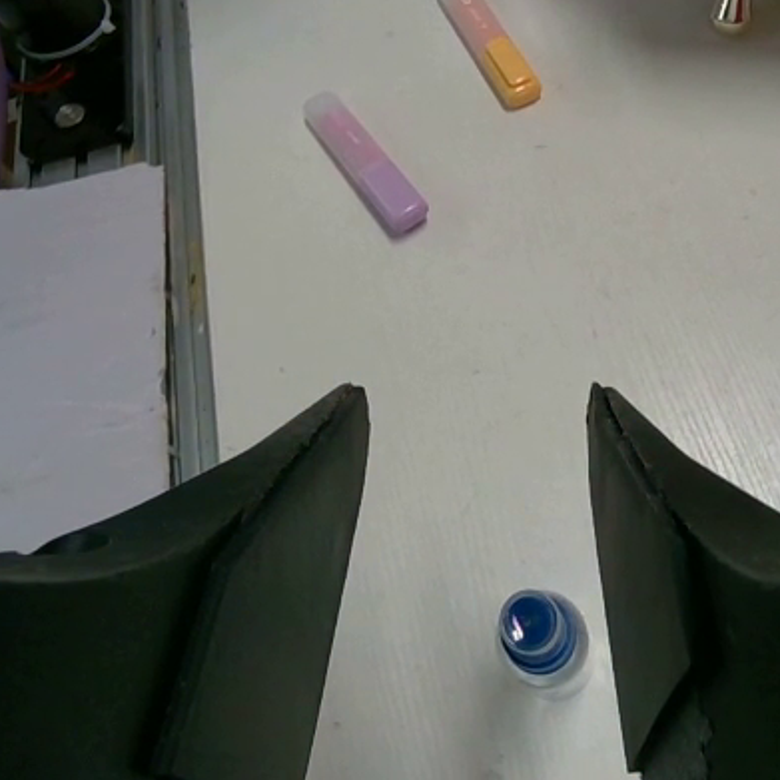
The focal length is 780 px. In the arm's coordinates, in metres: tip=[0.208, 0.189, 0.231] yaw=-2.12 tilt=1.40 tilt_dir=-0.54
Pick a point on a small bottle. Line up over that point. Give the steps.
Small bottle: at (541, 641)
Spot straight below the gripper: (538, 605)
Error right in the picture ~ 0.006 m
Error up in the picture ~ -0.029 m
Picture right, in the arm's axes = (cos(yaw), sin(yaw)) = (cos(-2.12), sin(-2.12)) = (-0.522, -0.853)
Picture up, in the arm's axes = (-sin(yaw), cos(yaw)) = (0.853, -0.522)
Move = error right * picture right + error up * picture up = 0.006 * (-0.522, -0.853) + (-0.029) * (0.853, -0.522) = (-0.028, 0.010) m
Target = tip + move = (0.208, 0.189) + (-0.028, 0.010) = (0.180, 0.199) m
Length of the move = sqrt((-0.028)**2 + 0.010**2) = 0.030 m
Lined up before moving (within 0.02 m)? 0.030 >= 0.02, so no
